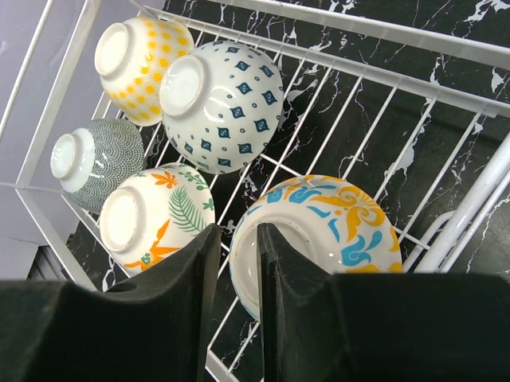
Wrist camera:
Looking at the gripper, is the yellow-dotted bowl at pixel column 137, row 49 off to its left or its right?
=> Left.
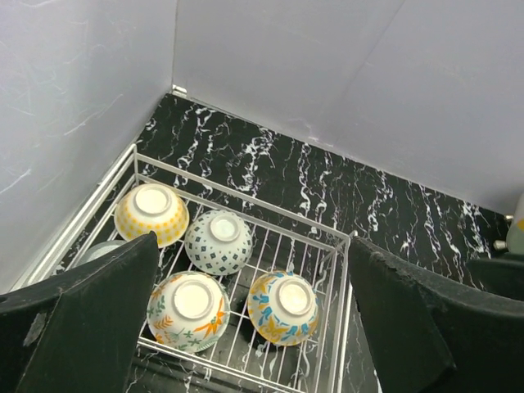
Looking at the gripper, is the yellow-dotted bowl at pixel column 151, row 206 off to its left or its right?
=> Left.
